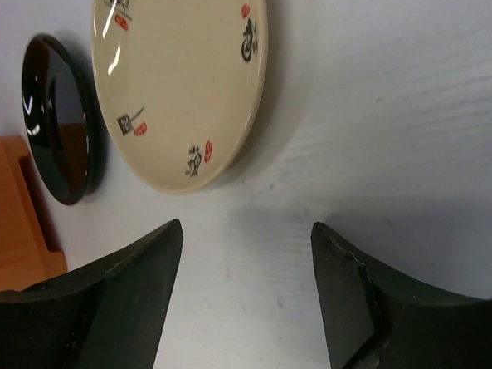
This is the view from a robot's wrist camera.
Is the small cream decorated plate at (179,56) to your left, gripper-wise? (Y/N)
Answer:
Y.
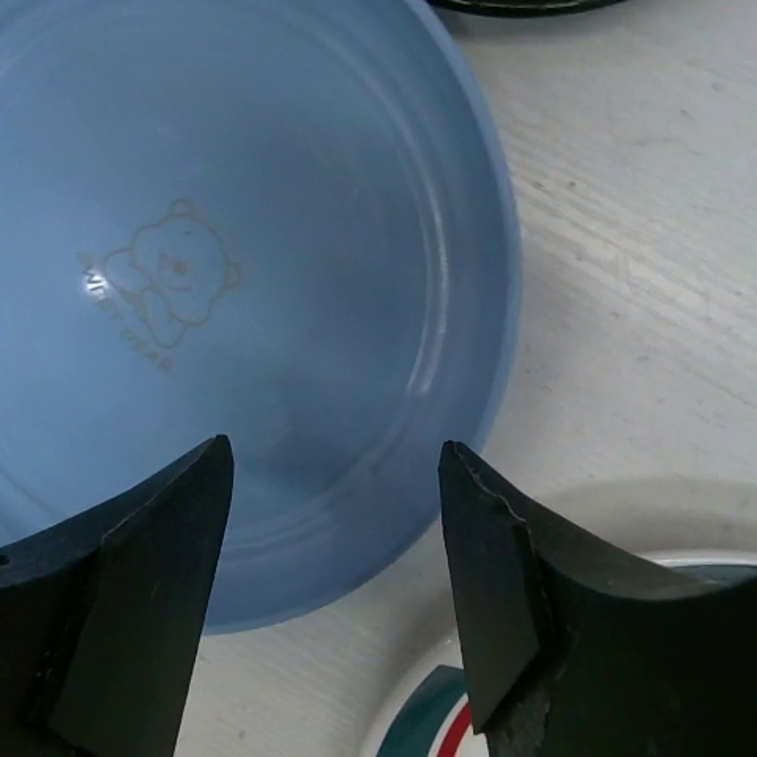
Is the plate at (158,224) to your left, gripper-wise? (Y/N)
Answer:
Y.
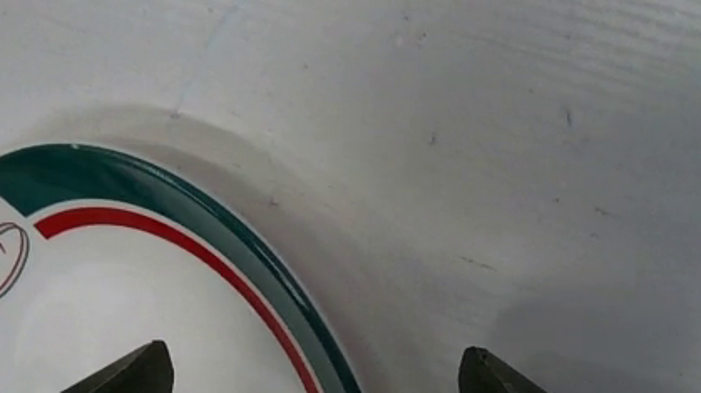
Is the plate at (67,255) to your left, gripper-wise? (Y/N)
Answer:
Y.
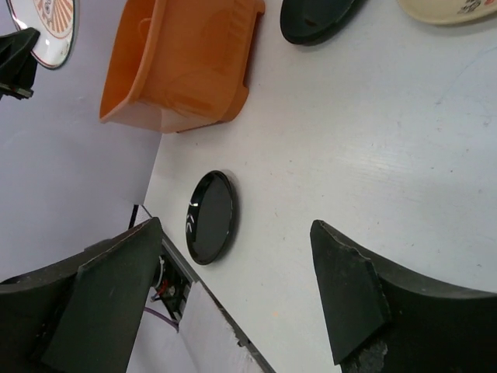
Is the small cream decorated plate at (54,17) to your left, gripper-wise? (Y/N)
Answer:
Y.
